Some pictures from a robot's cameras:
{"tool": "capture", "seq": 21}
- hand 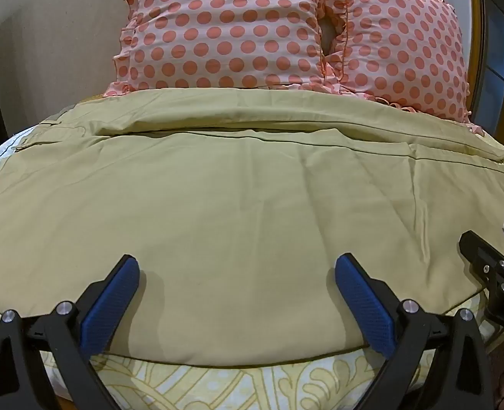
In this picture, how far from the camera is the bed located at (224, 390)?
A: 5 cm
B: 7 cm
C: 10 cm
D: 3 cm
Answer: B
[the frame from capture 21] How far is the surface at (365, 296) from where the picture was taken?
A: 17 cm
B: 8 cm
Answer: B
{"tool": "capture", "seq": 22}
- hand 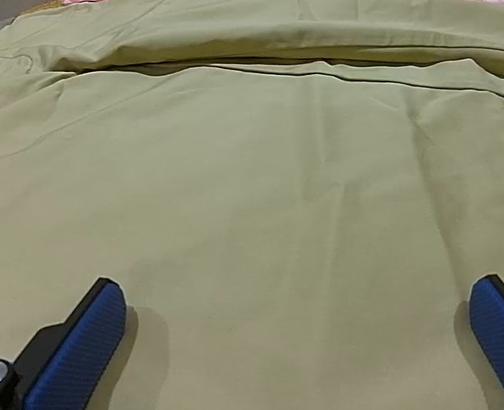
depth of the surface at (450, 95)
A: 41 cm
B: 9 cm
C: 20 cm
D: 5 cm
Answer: C
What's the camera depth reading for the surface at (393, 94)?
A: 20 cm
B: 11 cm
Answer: A
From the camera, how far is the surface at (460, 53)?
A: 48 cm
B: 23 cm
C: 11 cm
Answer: B
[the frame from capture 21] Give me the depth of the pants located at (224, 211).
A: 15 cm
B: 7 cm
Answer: A
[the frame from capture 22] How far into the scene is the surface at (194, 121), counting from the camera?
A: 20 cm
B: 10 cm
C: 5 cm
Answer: A
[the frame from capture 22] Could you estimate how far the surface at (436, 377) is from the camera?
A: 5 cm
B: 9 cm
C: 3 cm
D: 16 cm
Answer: B
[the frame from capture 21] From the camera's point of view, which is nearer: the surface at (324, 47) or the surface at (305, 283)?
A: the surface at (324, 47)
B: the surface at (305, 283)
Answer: B
